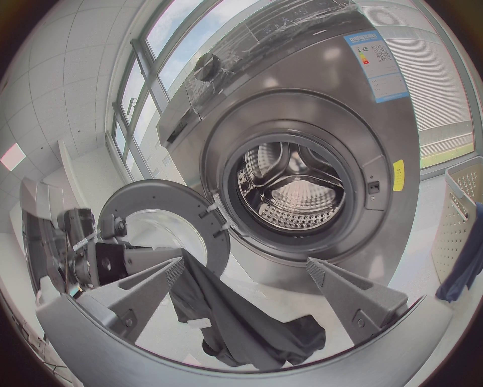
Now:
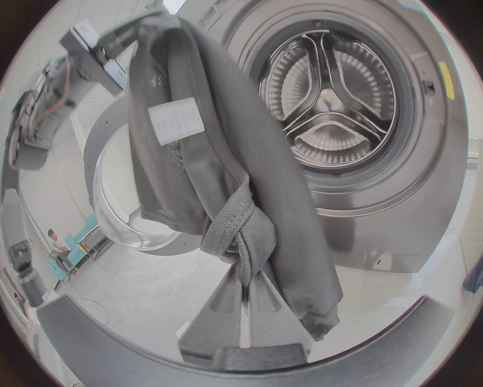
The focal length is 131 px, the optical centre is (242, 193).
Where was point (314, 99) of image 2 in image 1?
[286, 162]
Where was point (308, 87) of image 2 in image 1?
[280, 152]
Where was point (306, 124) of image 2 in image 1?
[280, 181]
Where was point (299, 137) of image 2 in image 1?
[276, 191]
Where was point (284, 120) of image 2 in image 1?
[262, 178]
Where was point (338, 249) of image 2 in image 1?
[310, 284]
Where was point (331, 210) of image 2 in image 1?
[297, 263]
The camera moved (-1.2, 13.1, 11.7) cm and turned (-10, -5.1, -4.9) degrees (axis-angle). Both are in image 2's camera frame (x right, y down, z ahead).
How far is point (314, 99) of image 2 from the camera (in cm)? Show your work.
In image 1: (286, 162)
Lens distortion: too large to triangulate
Depth ≈ 35.7 cm
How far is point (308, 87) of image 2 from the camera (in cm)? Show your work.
In image 1: (280, 152)
Lens distortion: too large to triangulate
Depth ≈ 34.7 cm
